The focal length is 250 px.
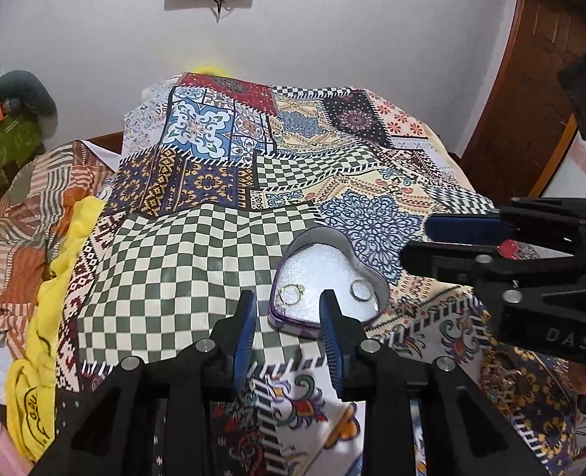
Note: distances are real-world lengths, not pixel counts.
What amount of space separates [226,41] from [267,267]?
1225 mm

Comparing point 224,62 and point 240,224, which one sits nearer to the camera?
point 240,224

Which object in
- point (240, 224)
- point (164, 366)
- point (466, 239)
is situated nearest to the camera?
point (164, 366)

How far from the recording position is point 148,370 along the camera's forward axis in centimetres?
6.4

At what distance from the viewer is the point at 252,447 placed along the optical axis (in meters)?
0.126

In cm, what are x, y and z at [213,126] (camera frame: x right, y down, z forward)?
(-14.3, -19.9, 40.8)

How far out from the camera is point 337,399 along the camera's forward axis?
0.164 metres

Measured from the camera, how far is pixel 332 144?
48.2 centimetres

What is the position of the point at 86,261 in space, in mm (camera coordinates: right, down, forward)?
(-253, 31, 235)

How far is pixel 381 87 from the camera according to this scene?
1316mm

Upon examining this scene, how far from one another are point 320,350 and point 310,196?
7.97 inches

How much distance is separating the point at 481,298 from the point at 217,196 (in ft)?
0.979

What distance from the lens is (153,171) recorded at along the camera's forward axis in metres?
0.318

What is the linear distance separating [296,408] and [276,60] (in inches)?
54.50

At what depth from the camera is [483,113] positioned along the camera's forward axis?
4.814ft

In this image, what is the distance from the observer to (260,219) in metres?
0.287

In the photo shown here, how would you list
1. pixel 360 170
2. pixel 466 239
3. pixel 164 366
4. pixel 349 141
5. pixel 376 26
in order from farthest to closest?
pixel 376 26
pixel 349 141
pixel 360 170
pixel 466 239
pixel 164 366

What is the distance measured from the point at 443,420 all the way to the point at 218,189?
13.25 inches

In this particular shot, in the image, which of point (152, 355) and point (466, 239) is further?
point (152, 355)

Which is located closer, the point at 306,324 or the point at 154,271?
the point at 306,324

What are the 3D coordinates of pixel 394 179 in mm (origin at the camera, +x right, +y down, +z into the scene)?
(147, -84, 341)

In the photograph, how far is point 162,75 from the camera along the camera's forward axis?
949mm

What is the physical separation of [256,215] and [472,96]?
2202 millimetres
